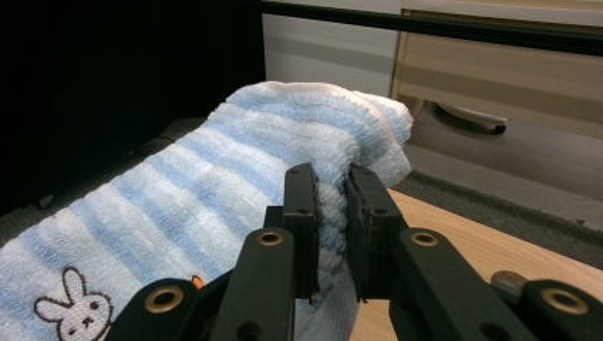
1. Give a pixel on the towel, and its distance along the optical axis in cm. If something is missing from the image, reply 'N/A'.
235,171, 12.7 cm
2. is the spot at pixel 251,117 further away than 8 cm from cam
(Y/N)
Y
3. I need to know which of the spot at pixel 364,137 and the spot at pixel 313,104 is farther from the camera.
The spot at pixel 313,104
